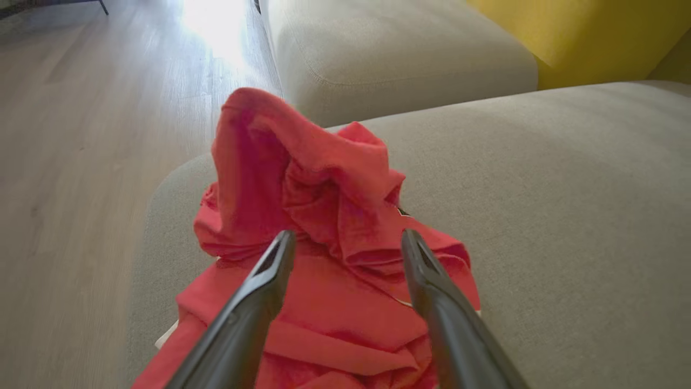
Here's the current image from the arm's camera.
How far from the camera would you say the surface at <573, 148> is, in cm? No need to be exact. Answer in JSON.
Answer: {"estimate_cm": 38}
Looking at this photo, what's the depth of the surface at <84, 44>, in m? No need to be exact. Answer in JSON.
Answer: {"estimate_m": 1.39}
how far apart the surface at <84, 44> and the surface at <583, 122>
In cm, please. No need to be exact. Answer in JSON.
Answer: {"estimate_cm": 215}
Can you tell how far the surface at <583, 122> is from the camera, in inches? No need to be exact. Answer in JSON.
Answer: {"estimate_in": 17}
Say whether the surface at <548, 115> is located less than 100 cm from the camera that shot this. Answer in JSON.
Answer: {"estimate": true}
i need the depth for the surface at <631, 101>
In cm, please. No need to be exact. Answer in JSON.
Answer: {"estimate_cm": 49}
